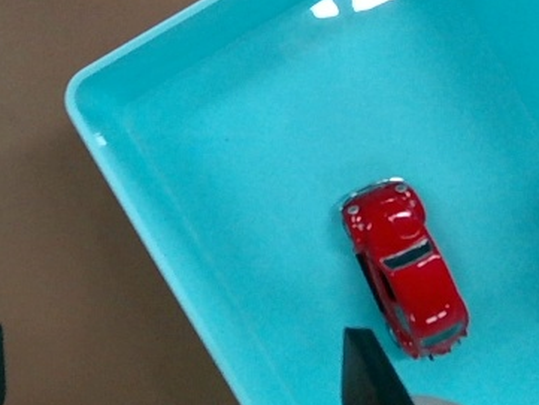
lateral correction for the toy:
Right.
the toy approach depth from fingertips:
6.0in.
